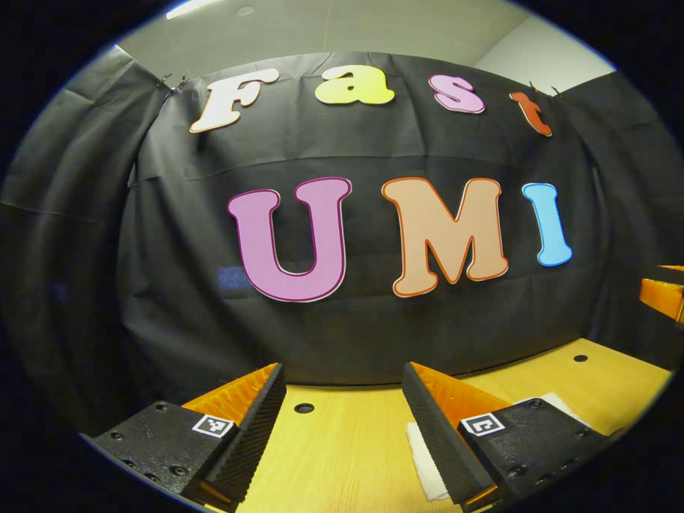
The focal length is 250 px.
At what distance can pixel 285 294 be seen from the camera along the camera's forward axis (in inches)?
21.60

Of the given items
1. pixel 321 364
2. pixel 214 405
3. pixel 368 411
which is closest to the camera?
pixel 214 405

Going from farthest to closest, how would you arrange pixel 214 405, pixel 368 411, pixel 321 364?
pixel 321 364
pixel 368 411
pixel 214 405

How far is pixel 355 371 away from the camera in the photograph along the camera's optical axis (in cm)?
57.3

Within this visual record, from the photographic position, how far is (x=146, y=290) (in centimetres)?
50.6

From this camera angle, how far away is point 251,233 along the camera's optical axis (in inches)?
20.98

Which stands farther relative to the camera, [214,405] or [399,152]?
[399,152]

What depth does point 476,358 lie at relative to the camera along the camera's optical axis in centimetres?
53.2

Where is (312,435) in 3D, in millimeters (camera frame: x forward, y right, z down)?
(383, -67, 441)

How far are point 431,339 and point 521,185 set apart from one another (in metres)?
0.563

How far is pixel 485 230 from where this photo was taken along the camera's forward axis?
0.520m

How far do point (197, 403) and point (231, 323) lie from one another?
1.798 feet

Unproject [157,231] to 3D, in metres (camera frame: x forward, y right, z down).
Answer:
(0.510, -0.500, -0.080)

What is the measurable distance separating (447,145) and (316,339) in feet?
2.225

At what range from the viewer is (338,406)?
50.1 centimetres

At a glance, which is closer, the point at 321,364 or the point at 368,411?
the point at 368,411

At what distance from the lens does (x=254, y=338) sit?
0.571m

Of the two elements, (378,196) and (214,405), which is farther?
(378,196)

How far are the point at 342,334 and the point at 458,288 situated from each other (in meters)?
0.309

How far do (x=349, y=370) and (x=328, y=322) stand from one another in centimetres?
17.4

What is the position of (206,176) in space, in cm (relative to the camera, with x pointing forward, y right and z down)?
(52.0, -34.8, -23.5)

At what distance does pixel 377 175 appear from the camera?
541 mm

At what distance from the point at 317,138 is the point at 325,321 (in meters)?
0.512
